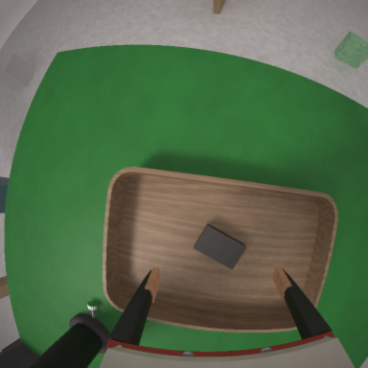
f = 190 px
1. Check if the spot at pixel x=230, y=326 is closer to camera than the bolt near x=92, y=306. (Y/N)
Y
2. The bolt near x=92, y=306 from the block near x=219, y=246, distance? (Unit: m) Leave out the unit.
0.238
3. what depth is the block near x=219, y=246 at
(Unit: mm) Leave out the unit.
224
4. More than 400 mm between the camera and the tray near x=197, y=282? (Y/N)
N
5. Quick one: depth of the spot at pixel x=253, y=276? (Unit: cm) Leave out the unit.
23.2
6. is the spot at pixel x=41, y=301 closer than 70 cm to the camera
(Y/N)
Y
